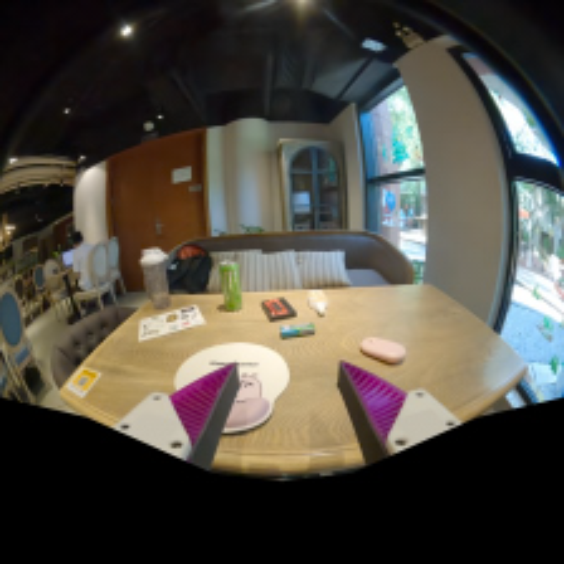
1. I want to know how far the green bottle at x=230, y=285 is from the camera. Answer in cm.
65.3
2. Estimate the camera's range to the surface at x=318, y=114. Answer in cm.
258.0
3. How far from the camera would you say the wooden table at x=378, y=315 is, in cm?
59.2
